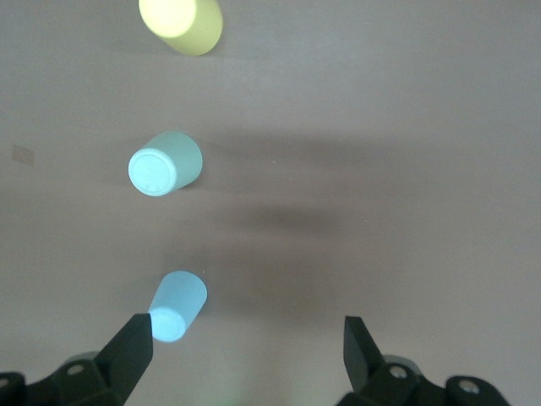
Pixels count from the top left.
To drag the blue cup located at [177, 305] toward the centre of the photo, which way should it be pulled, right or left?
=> right
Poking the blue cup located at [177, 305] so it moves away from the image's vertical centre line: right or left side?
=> right
